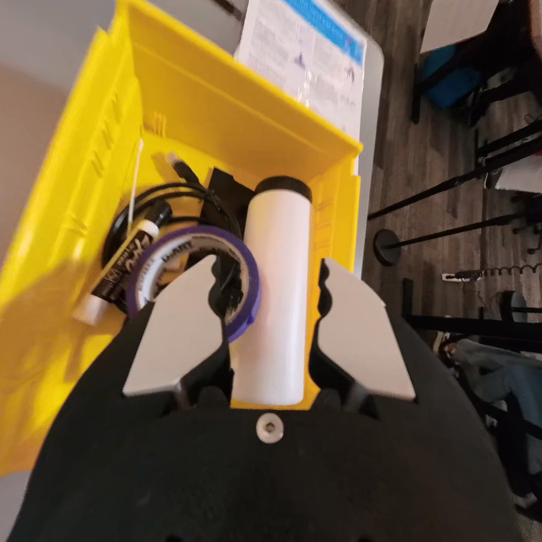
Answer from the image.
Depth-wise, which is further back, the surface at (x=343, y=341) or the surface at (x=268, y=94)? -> The surface at (x=268, y=94) is further.
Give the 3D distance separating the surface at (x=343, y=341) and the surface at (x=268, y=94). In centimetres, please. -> I get 20.5 centimeters.
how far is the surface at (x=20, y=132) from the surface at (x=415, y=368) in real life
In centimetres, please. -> Looks like 31.6 centimeters.
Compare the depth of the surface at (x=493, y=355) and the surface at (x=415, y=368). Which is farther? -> It would be the surface at (x=493, y=355).
